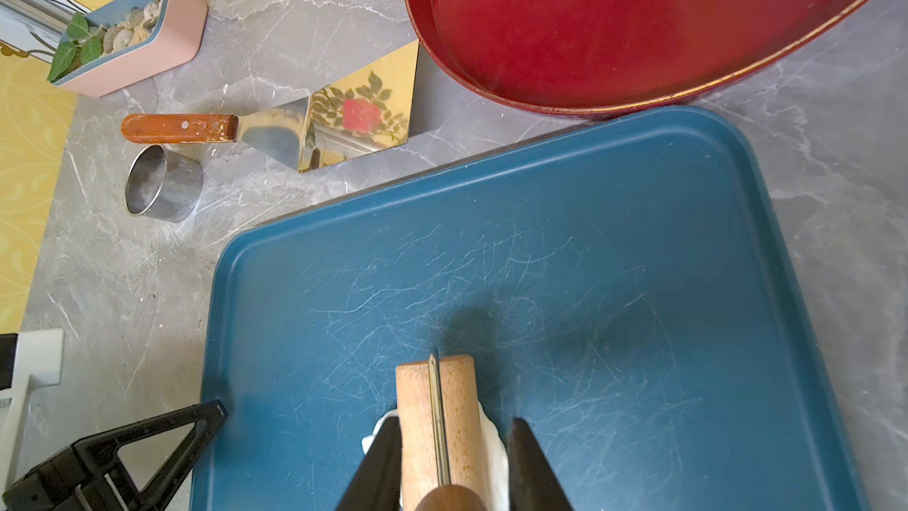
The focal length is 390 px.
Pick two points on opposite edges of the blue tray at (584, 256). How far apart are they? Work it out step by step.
Physical size ≈ 38.2 cm
Edges: (208, 334), (811, 334)
Size in the image = 811 - 208 = 603 px
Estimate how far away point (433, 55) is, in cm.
25.8
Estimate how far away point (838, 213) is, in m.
0.170
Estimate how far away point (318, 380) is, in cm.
26.4
